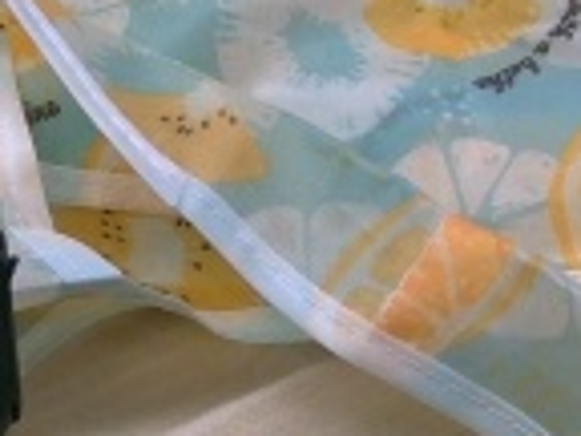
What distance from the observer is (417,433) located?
0.18 meters

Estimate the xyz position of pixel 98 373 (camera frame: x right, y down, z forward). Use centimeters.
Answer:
(-4.2, 3.4, 19.1)

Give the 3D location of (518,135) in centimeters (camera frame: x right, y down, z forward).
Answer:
(5.0, -1.8, 19.5)

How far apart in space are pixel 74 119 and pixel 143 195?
21mm

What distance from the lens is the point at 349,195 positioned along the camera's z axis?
16.6 centimetres

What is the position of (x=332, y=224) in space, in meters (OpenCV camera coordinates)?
(0.008, 0.001, 0.165)

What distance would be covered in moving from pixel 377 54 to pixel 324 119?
22 mm

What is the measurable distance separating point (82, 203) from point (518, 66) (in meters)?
0.10

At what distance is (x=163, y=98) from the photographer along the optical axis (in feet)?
0.57

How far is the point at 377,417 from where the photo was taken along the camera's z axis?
183 millimetres

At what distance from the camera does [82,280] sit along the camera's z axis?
16.0 cm

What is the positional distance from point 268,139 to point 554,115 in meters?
0.07

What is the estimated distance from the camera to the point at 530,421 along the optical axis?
0.524 feet

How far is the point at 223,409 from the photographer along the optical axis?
18.6cm

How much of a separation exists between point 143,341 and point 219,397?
0.02 metres

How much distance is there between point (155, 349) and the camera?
0.630 feet

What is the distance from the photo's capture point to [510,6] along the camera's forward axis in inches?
8.26

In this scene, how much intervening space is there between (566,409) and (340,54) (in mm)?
95
